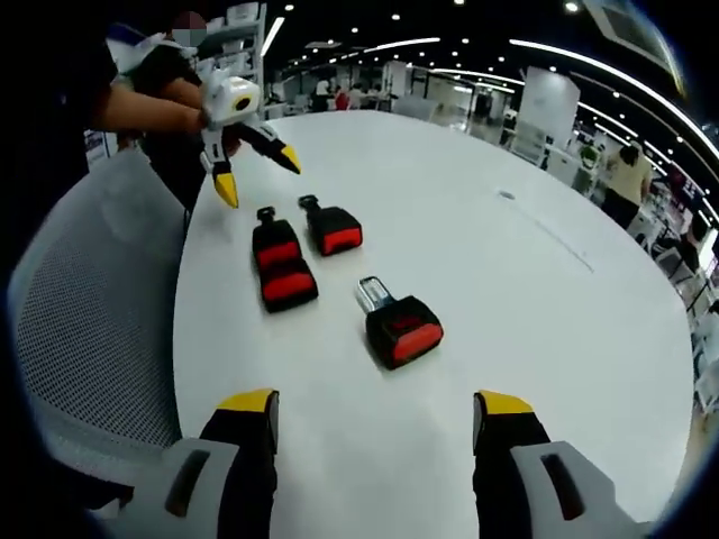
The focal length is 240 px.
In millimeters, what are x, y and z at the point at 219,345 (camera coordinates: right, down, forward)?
(-134, 62, 182)

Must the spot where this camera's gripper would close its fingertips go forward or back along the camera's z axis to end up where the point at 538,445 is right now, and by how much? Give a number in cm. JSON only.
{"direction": "back", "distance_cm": 7.4}

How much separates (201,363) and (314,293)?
5.03 inches

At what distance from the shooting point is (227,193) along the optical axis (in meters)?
0.26

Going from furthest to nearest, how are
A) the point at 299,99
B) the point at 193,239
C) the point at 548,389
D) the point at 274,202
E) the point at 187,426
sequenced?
the point at 299,99 > the point at 274,202 > the point at 193,239 > the point at 548,389 > the point at 187,426

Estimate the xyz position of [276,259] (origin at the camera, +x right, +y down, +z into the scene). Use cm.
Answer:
(-9.2, -1.9, 23.5)

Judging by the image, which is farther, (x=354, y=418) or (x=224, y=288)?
(x=224, y=288)

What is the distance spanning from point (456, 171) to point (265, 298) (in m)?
0.54

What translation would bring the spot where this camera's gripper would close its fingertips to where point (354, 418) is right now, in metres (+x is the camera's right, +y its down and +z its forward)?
(-0.012, 0.039, 0.025)

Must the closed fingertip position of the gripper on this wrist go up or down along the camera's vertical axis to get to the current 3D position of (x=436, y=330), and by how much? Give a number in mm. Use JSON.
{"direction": "up", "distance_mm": 20}

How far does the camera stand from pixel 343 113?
1271 millimetres

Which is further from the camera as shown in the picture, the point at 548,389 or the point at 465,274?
the point at 465,274

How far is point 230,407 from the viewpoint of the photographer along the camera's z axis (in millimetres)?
77

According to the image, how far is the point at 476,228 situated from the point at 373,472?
1.119 feet

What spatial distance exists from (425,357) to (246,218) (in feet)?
1.05

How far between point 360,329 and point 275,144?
0.949 ft

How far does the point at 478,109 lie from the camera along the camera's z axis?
12.385 ft

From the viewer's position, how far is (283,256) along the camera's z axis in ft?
0.79

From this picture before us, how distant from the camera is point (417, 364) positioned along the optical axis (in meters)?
0.18

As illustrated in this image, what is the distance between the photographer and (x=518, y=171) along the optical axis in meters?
0.64

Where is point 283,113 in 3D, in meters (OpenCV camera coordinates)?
(-1.682, -3.350, 3.814)

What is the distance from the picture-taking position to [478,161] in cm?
63.5

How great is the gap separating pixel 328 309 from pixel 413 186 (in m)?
0.32

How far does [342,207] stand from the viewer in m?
0.36

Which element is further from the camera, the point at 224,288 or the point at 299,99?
the point at 299,99

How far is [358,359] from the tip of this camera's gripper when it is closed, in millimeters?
60

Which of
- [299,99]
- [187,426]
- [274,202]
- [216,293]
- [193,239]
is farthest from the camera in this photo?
[299,99]
